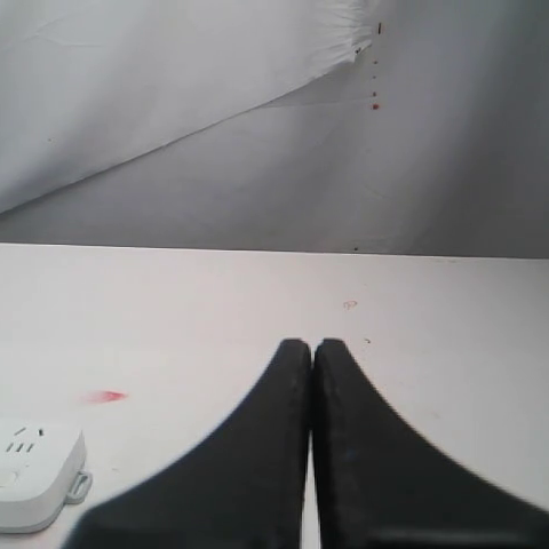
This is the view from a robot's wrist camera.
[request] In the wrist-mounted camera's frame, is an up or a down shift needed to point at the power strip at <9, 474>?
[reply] down
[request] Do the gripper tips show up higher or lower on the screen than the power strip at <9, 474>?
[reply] higher
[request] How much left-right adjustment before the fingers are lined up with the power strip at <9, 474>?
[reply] left by 173 mm
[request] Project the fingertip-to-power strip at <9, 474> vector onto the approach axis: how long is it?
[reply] approximately 170 mm
